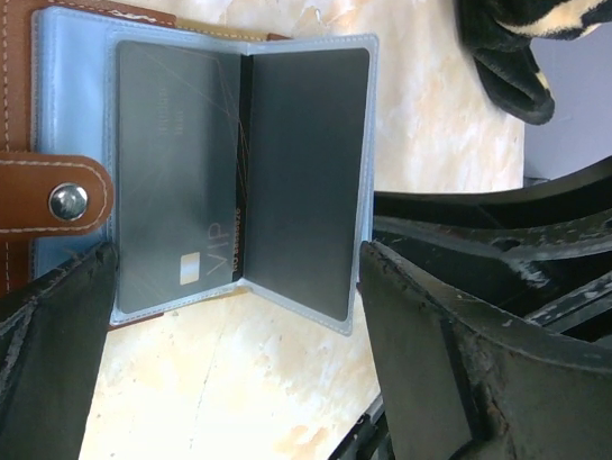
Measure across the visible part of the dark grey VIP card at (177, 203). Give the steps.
True size ≈ 8.6 cm
Opposite edges: (177, 300), (179, 49)
Size in pixels = sqrt((179 - 177)^2 + (300 - 49)^2) = 251 px
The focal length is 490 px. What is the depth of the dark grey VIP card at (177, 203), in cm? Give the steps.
Distance from the camera = focal length * true size / size in pixels = 490 * 8.6 / 251 = 16.8 cm
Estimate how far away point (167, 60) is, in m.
0.153
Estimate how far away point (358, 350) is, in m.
0.294
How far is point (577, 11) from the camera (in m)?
0.285
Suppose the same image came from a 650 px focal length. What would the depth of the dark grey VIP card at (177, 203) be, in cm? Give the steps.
Distance from the camera = focal length * true size / size in pixels = 650 * 8.6 / 251 = 22.3 cm
